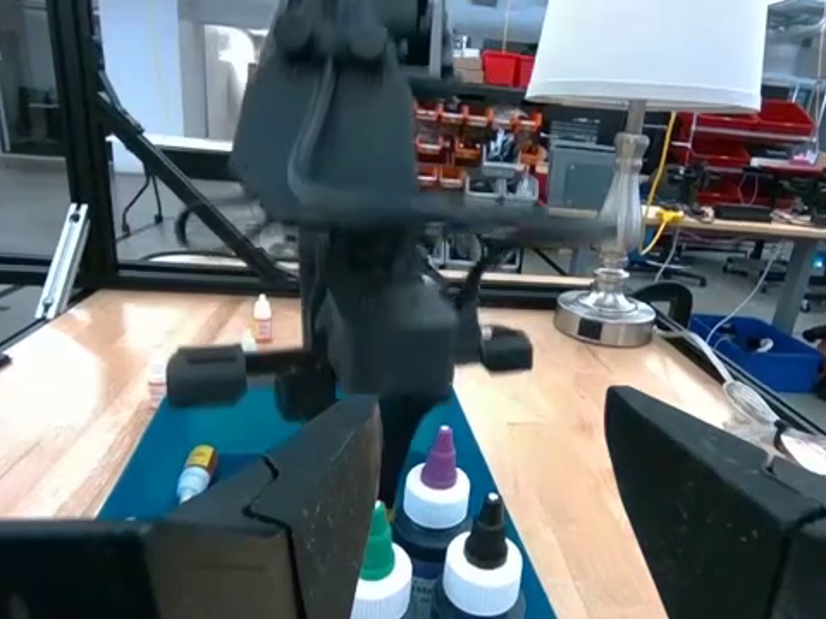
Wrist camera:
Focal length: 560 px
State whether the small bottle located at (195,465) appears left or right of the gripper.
left
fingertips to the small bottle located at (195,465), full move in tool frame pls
left 0.168 meters, down 0.163 meters, forward 0.204 meters
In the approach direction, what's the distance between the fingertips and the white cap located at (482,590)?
approximately 0.048 meters
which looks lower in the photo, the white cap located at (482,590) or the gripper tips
the white cap located at (482,590)
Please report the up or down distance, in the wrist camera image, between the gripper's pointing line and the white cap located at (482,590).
down 0.100 meters
